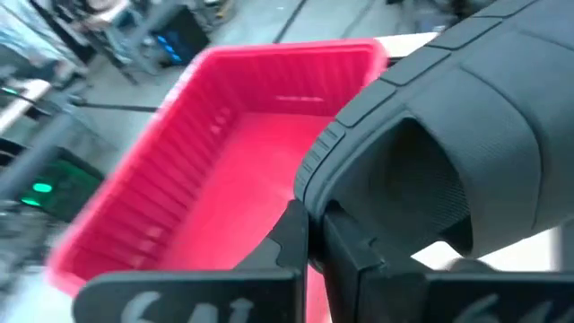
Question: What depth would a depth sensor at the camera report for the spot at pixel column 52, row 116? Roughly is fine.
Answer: It's 2.5 m away.

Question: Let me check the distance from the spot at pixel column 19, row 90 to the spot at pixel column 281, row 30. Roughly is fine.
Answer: Best guess: 2.4 m.

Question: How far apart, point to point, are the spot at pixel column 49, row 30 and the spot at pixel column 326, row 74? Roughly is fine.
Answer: approx 5.1 m

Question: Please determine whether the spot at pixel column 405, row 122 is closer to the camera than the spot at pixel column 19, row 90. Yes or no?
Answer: Yes

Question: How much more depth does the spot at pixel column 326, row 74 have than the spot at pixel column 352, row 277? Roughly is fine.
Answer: About 0.6 m.

